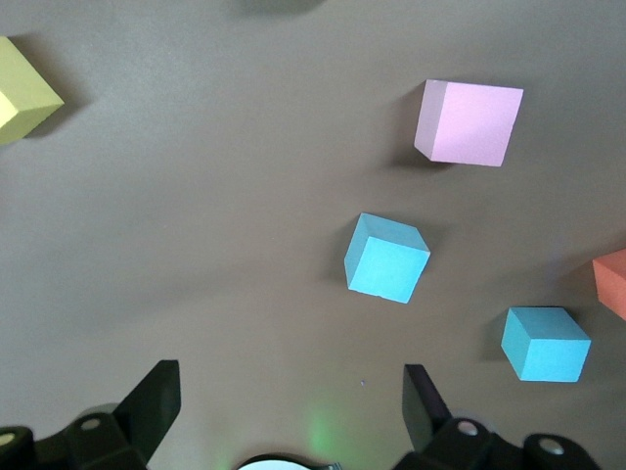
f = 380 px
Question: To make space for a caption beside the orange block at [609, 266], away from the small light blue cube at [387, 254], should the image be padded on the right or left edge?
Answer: Right.

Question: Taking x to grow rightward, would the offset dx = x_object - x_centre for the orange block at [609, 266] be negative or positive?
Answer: Positive.

